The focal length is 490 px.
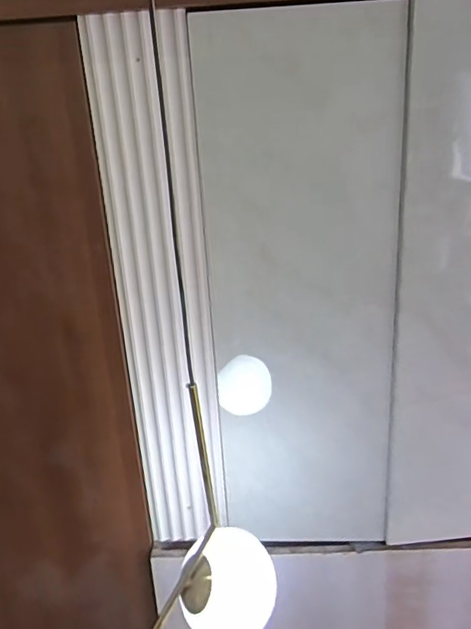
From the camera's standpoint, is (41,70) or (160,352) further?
(160,352)

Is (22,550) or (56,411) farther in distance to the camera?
(22,550)

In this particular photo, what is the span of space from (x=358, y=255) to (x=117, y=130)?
46.6 centimetres

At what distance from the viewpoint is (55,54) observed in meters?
0.723

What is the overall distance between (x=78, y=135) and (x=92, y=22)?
0.180 meters

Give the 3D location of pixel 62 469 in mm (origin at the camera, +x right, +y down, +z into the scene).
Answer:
(-377, 328, 1127)

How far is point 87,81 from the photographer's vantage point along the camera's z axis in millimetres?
746

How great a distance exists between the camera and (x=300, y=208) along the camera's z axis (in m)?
0.832

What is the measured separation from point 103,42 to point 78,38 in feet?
0.133

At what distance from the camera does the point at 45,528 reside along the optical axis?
3.961ft

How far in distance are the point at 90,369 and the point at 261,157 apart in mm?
531

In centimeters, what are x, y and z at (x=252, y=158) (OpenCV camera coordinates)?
(2.9, -27.2, 81.0)

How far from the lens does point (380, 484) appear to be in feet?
3.623

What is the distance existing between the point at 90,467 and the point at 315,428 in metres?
0.495

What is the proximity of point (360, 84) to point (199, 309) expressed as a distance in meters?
0.489

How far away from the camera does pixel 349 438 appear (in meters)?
1.027

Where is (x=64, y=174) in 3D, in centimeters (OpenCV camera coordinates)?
(-29.4, -24.2, 81.0)

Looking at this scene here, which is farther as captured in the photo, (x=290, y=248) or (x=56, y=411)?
(x=56, y=411)

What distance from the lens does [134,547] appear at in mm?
1206

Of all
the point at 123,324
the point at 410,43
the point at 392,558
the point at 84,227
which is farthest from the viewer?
the point at 392,558

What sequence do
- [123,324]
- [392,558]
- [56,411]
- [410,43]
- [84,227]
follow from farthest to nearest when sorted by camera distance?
[392,558]
[56,411]
[123,324]
[84,227]
[410,43]

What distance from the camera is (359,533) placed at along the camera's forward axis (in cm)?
117.2

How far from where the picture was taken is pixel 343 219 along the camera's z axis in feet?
2.711
